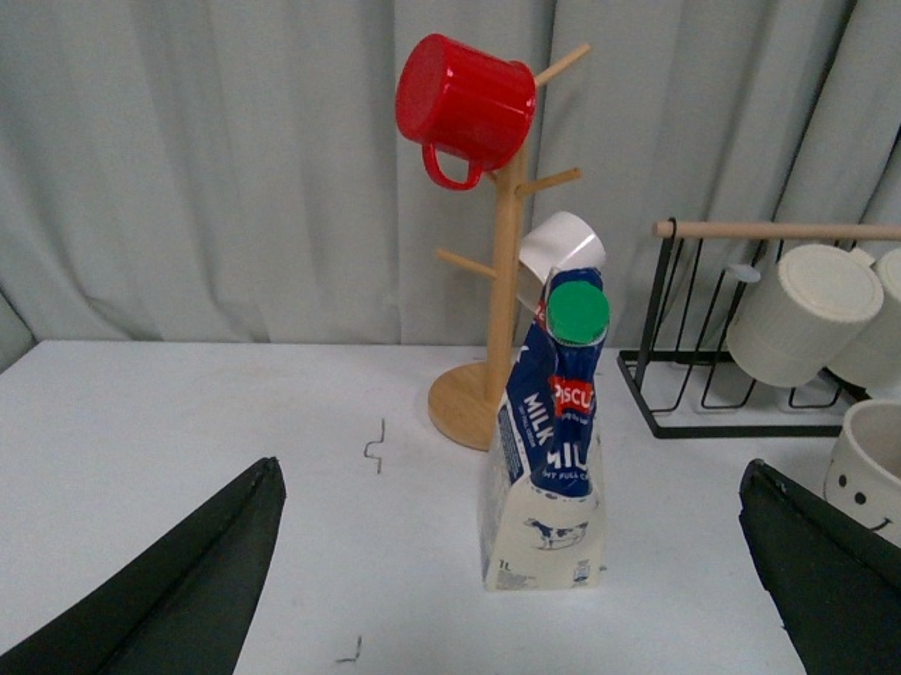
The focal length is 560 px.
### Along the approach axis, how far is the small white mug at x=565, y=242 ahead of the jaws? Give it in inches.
The small white mug at x=565, y=242 is 14.4 in ahead.

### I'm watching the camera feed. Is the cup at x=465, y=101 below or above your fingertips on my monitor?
In the image, the cup at x=465, y=101 is above the fingertips.

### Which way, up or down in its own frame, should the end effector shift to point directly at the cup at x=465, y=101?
For pointing at the cup at x=465, y=101, the required vertical shift in the gripper frame is up.

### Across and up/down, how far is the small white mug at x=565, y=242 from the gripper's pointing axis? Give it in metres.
Go 0.086 m to the right and 0.088 m down.

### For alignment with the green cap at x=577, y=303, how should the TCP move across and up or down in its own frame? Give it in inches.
The in-plane displacement from the gripper axis to the green cap at x=577, y=303 amounts to 1.9 in to the right and 1.6 in down.

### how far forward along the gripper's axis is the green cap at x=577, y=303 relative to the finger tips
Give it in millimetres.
About 154 mm along the axis.

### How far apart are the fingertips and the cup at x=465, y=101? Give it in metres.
Around 0.296 m, I'd say.

